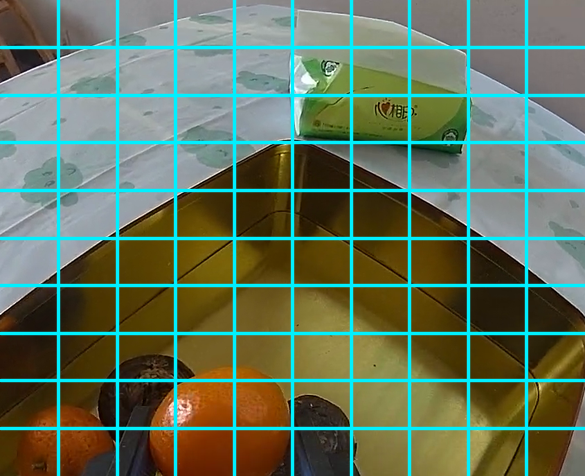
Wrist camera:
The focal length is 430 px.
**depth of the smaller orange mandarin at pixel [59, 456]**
104 millimetres

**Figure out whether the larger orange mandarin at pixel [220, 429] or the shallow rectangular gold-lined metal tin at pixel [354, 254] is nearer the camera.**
the larger orange mandarin

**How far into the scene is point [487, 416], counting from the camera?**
166 millimetres

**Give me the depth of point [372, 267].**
222 millimetres

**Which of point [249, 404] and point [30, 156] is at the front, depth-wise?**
point [249, 404]

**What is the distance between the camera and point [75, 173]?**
266 millimetres

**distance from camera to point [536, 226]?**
277 millimetres

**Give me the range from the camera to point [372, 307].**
203 millimetres

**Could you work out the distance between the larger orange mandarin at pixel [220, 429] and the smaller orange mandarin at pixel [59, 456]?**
60 millimetres

